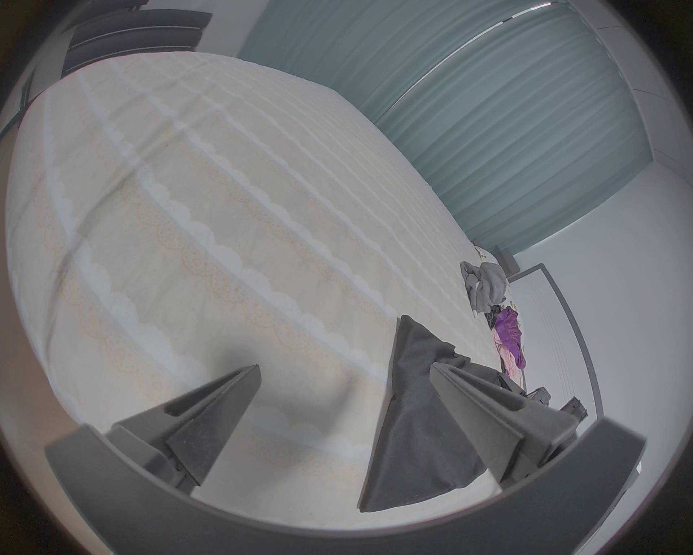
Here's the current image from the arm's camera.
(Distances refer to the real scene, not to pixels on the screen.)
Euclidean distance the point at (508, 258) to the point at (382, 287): 1.843 meters.
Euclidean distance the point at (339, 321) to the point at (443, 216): 0.888 meters.
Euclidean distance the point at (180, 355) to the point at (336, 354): 0.114 meters.
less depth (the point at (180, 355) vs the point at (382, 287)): The point at (180, 355).
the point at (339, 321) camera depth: 0.169 meters.
